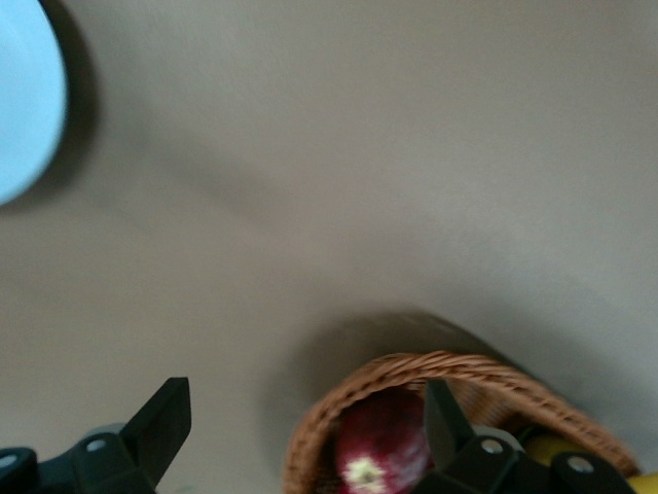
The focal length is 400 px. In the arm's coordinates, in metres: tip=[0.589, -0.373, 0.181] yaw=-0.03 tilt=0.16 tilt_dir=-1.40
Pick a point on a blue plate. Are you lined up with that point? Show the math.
Blue plate: at (33, 79)
Where the gripper would land: (313, 272)
Error right in the picture ≈ -0.198 m
Error up in the picture ≈ 0.155 m
Picture right, in the arm's axes = (cos(yaw), sin(yaw)) = (cos(-0.03), sin(-0.03)) = (1.000, -0.030)
Picture up, in the arm's axes = (-sin(yaw), cos(yaw)) = (0.030, 1.000)
Move = error right · picture right + error up · picture up = -0.198 · (1.000, -0.030) + 0.155 · (0.030, 1.000) = (-0.193, 0.161) m
New position = tip + move = (0.589, -0.373) + (-0.193, 0.161) = (0.396, -0.212) m
Length of the move = √((-0.193)² + 0.161²) = 0.251 m
Lined up (within 0.02 m)? 0.251 ≥ 0.02, so no
